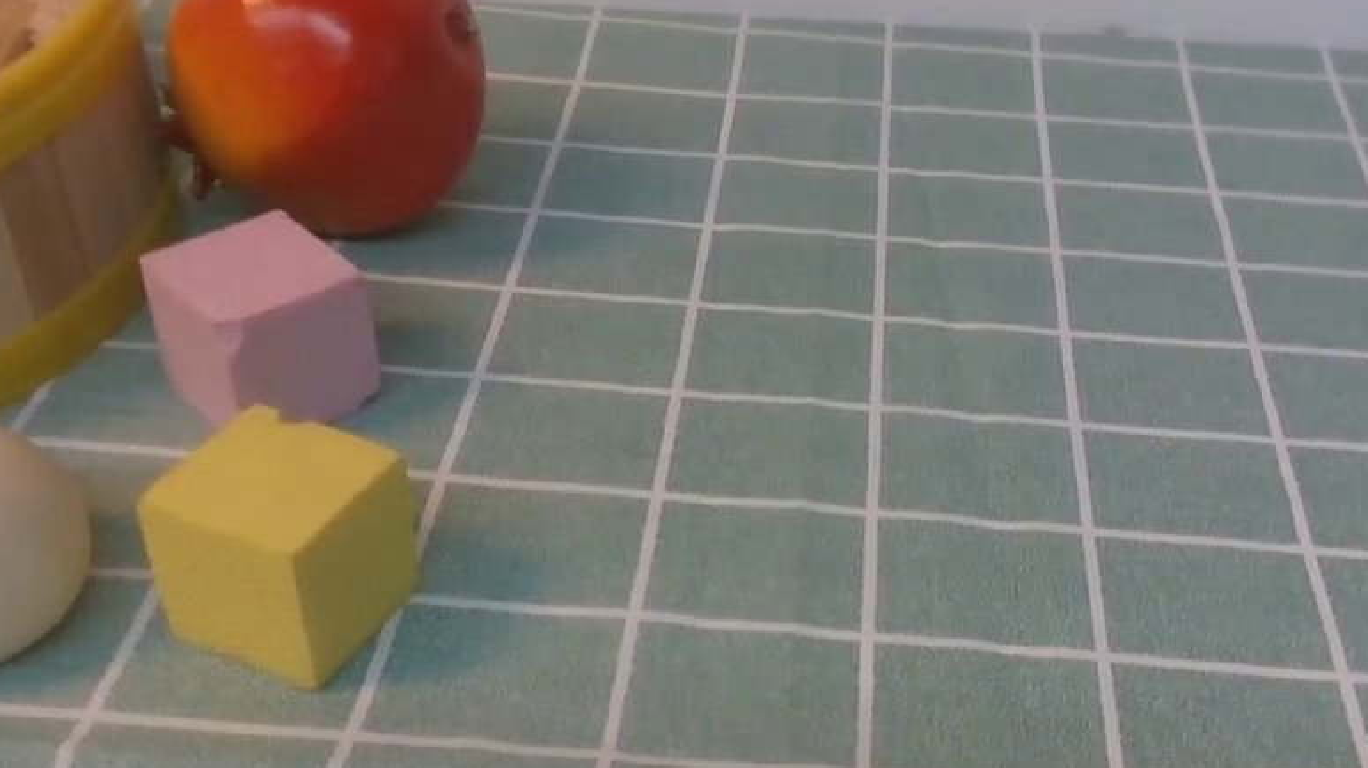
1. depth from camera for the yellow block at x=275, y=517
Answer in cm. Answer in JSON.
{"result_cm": 29.2}
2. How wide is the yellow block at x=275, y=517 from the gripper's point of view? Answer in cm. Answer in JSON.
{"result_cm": 5.3}
